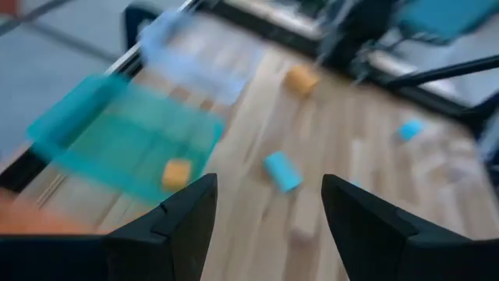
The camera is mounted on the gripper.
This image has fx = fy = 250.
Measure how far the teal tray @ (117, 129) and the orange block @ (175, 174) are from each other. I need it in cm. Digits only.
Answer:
12.4
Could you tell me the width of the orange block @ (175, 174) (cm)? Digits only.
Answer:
3.2
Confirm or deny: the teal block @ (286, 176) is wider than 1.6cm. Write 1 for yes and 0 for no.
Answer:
1
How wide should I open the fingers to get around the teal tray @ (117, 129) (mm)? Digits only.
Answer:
133
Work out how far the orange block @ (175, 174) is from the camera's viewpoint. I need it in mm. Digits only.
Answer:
314
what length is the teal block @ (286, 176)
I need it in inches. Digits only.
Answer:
2.4
